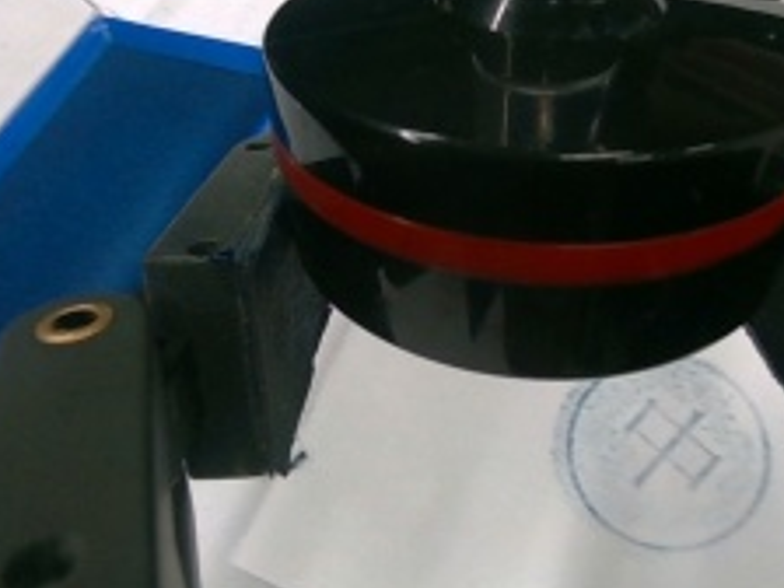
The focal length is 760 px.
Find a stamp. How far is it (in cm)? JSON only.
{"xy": [659, 446], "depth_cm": 15.3}
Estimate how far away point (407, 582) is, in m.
0.148
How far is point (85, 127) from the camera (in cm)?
21.1
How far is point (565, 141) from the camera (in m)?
0.053
